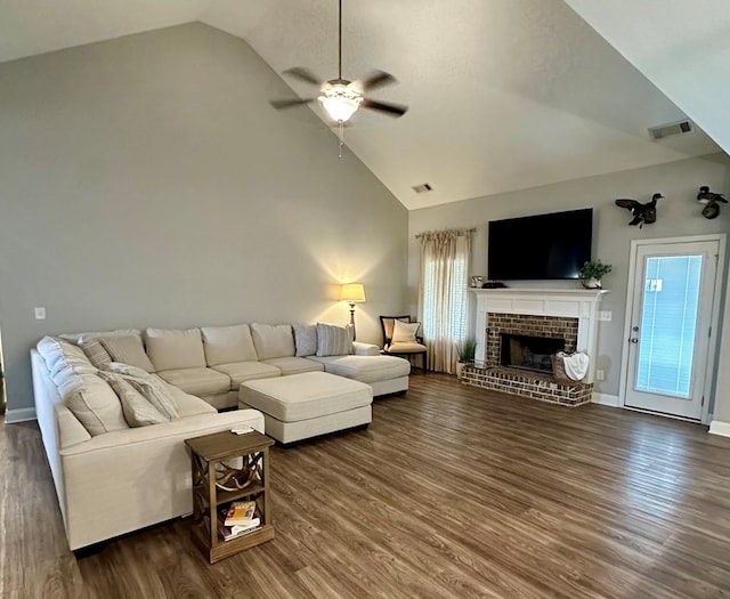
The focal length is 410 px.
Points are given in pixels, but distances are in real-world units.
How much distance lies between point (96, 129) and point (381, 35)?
3.26 m

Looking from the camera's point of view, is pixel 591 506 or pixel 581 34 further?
pixel 581 34

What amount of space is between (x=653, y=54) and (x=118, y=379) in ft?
12.7

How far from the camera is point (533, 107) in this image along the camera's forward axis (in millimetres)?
4527

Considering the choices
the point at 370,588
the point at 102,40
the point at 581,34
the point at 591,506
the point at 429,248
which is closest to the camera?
the point at 370,588

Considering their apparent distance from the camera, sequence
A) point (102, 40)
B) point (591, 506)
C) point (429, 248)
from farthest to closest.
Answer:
point (429, 248) → point (102, 40) → point (591, 506)

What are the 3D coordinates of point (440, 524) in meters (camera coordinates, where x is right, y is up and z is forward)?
(0.46, -1.37, 2.48)

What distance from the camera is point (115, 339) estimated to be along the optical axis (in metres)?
4.20

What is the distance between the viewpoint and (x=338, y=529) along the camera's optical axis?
7.93 feet

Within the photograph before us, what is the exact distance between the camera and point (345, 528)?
2.43 m

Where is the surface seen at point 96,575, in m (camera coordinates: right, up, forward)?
(-1.32, -1.36, 2.00)

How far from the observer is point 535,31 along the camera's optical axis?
3754mm

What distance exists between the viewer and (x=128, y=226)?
466 cm

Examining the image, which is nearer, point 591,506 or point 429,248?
point 591,506

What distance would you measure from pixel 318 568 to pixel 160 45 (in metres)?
5.50

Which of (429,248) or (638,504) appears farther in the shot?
(429,248)

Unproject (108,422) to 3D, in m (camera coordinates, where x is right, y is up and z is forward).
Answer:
(-1.45, -0.70, 2.30)

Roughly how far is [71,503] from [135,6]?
434 centimetres

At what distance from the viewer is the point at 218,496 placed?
2172mm

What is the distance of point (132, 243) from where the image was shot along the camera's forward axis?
15.4ft

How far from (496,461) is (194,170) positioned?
4684 mm

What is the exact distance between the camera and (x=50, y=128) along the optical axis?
417 cm

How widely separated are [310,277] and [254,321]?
109 centimetres
